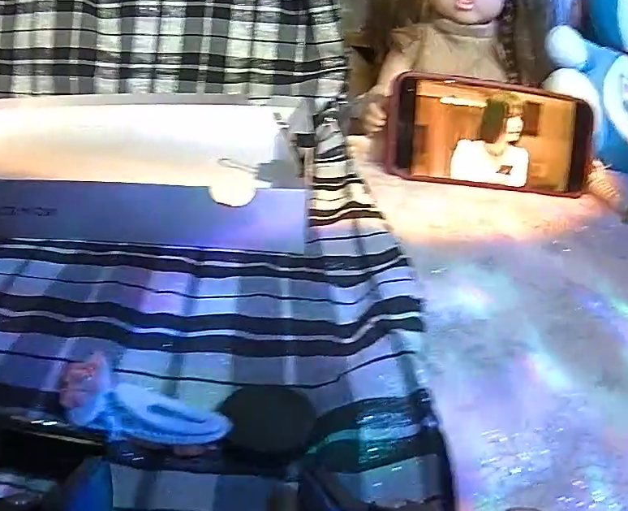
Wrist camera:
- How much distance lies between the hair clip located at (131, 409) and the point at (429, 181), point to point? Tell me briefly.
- Around 315 mm.
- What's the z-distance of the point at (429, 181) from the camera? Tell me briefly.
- It's roughly 440 mm from the lens.
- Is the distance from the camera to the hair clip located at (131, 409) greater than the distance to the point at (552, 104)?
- no
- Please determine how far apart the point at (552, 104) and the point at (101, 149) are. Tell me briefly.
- Estimated: 345 mm.
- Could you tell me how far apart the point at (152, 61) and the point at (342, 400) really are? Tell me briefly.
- I'd say 410 mm.
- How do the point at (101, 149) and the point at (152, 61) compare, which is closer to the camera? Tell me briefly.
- That's the point at (101, 149).
